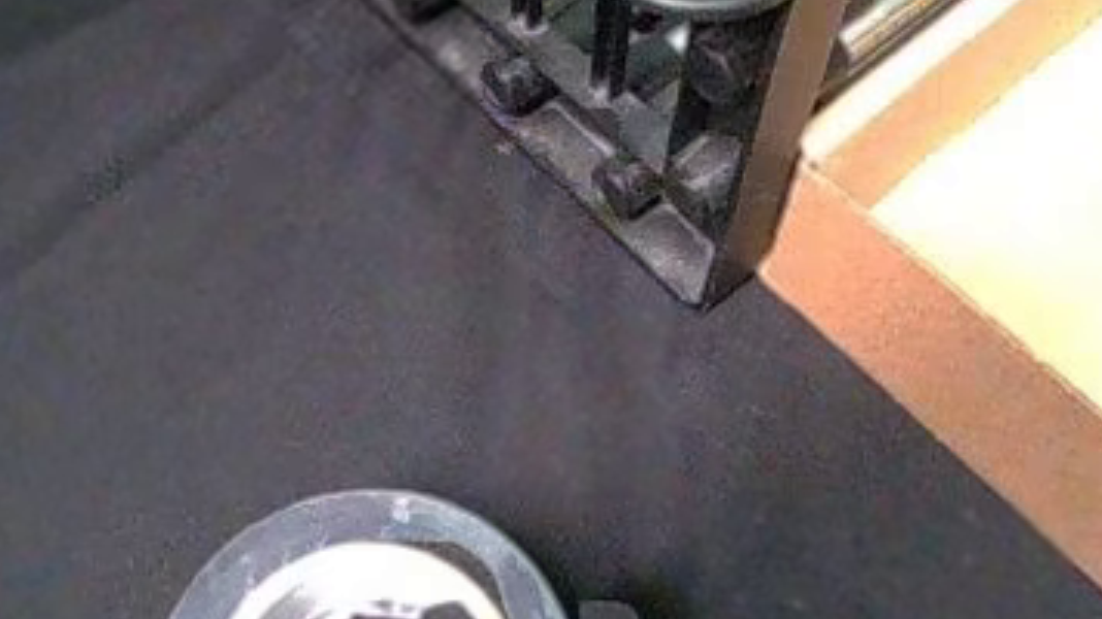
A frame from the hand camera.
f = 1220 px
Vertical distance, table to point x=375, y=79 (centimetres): 0.0
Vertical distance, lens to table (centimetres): 19.4
